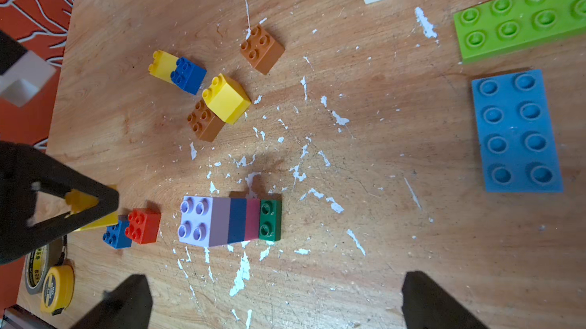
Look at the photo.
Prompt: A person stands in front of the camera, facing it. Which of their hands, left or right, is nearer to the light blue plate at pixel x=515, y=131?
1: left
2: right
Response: 1

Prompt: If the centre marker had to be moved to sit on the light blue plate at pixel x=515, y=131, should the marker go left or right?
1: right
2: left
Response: 1

